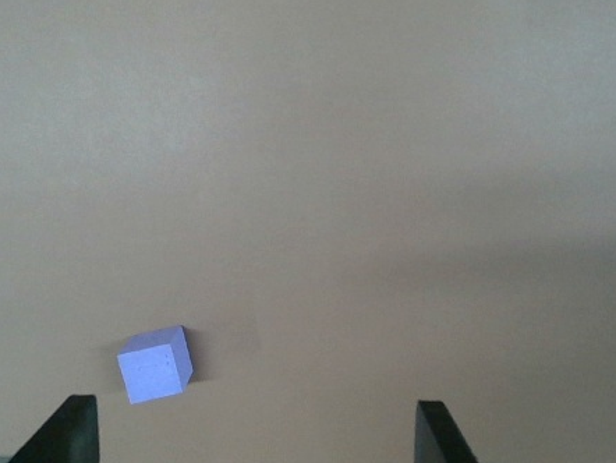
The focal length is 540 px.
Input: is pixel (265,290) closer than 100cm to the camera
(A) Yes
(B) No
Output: A
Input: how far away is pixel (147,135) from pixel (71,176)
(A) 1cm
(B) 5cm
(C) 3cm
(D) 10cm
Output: D
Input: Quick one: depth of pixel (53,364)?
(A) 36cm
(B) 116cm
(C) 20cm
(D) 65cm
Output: D
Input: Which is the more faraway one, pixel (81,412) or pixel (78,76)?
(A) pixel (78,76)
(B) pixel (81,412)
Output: A
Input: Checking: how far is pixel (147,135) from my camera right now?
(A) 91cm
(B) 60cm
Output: B
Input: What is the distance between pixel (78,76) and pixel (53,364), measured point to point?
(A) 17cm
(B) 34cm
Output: B
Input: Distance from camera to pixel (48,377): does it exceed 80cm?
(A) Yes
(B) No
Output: B
